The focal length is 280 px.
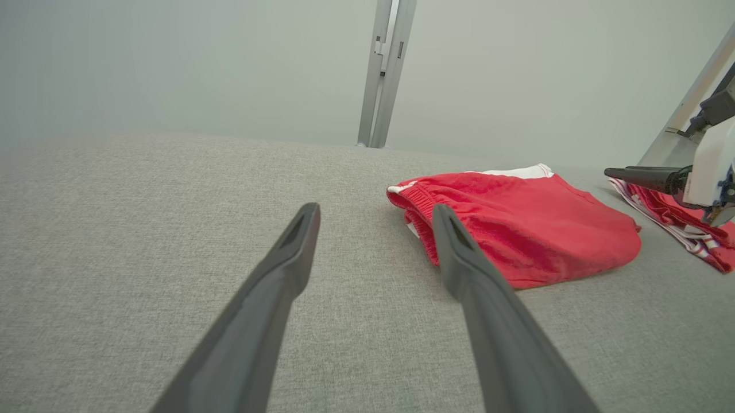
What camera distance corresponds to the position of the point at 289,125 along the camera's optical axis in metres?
0.721

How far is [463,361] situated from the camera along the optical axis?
186 millimetres

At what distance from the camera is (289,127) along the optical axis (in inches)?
28.44

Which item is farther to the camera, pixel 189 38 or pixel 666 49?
pixel 666 49

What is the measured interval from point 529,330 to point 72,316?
9.93 inches

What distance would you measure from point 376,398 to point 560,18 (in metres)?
0.867

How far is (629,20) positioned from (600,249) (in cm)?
78.8

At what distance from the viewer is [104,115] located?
0.641 m

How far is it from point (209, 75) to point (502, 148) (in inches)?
31.87

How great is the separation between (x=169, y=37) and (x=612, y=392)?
0.853 metres

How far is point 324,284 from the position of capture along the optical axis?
216mm

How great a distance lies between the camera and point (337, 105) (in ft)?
2.322

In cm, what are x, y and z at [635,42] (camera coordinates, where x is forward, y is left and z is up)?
(70.6, -71.9, 41.3)

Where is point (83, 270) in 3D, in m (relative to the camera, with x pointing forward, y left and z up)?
(0.193, 0.205, -0.054)

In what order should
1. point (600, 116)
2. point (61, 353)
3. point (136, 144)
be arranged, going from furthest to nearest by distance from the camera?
point (600, 116), point (136, 144), point (61, 353)

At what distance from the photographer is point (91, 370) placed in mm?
147

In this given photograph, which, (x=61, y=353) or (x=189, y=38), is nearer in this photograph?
(x=61, y=353)

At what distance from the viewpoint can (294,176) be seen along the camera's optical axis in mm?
329

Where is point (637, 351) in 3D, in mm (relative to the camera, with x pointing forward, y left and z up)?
(213, -220, -127)

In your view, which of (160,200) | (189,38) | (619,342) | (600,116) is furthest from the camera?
(600,116)

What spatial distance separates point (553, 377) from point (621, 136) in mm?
1167

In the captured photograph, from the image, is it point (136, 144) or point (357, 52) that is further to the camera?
point (357, 52)

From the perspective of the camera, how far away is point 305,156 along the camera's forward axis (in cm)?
38.6
